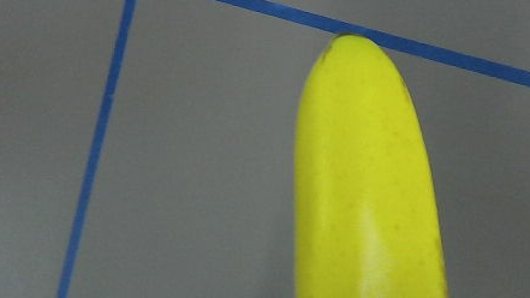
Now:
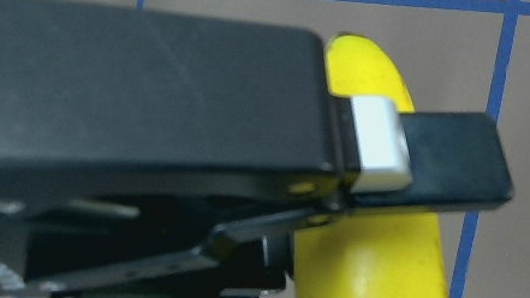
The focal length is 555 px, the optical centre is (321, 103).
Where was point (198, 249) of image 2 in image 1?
moved
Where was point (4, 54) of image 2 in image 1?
out of view
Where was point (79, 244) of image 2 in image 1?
moved
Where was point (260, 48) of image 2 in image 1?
moved
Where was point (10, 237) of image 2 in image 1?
on the gripper
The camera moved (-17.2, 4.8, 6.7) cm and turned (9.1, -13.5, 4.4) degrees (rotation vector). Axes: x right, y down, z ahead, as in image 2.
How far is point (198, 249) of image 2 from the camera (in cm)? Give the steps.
Match in image 1: it moved, so can't triangulate
Depth by eye ≈ 11.0 cm
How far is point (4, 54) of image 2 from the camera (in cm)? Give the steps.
Match in image 1: out of view, so can't triangulate
Depth by eye ≈ 7.9 cm
